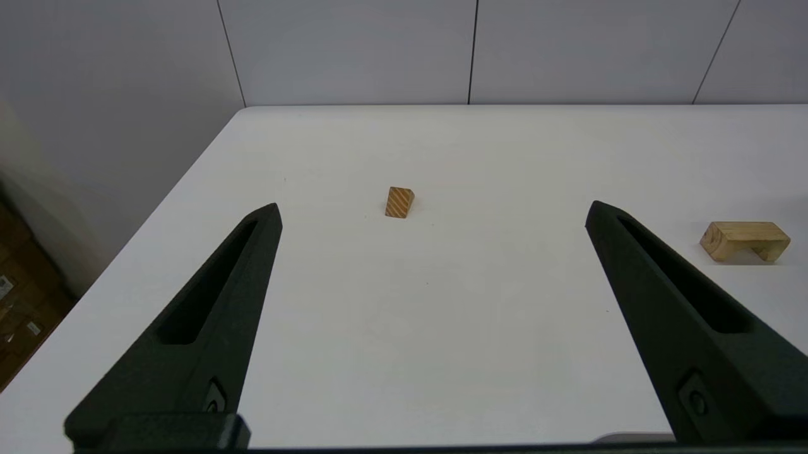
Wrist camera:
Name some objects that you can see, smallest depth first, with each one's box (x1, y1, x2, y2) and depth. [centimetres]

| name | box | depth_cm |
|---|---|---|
| small wooden block | [700, 222, 790, 262] | 39.3 |
| small wooden block | [385, 187, 414, 218] | 46.5 |
| brown cardboard box | [0, 219, 31, 262] | 92.9 |
| brown cardboard box | [0, 241, 61, 333] | 96.4 |
| brown cardboard box | [0, 303, 62, 358] | 98.4 |
| brown cardboard box | [43, 289, 76, 318] | 105.3 |

